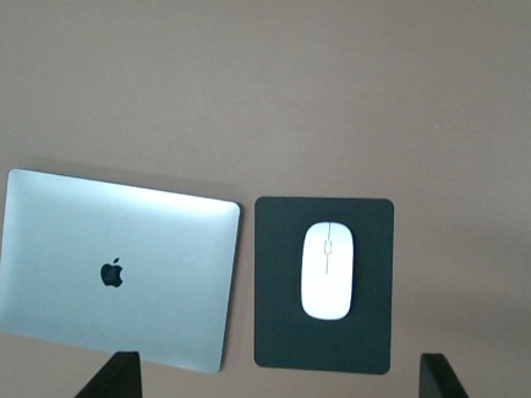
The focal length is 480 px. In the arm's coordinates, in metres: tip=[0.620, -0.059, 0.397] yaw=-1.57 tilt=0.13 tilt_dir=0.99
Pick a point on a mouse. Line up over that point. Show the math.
Mouse: at (328, 245)
Going straight down, the gripper lands at: (339, 247)
Offset right in the picture ≈ -0.012 m
Offset up in the picture ≈ 0.003 m
Picture right, in the arm's axes = (cos(yaw), sin(yaw)) = (cos(-1.57), sin(-1.57)) = (0.001, -1.000)
Picture up, in the arm's axes = (-sin(yaw), cos(yaw)) = (1.000, 0.001)
Move = offset right × picture right + offset up × picture up = -0.012 × (0.001, -1.000) + 0.003 × (1.000, 0.001) = (0.003, 0.012) m
Goal = tip + move = (0.620, -0.059) + (0.003, 0.012) = (0.623, -0.047) m
Distance to move = √(0.003² + 0.012²) = 0.012 m
Lined up already (within 0.02 m)? 0.012 < 0.02, so yes
